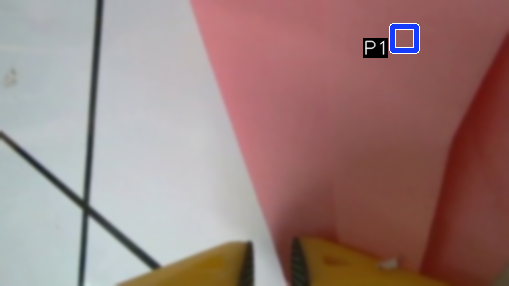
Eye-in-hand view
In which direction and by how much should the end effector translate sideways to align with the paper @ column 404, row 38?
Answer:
My estimate is 0.023 m to the right.
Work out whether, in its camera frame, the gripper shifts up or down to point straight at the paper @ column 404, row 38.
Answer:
In the picture, up.
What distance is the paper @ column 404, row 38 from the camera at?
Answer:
Somewhere near 0.074 m.
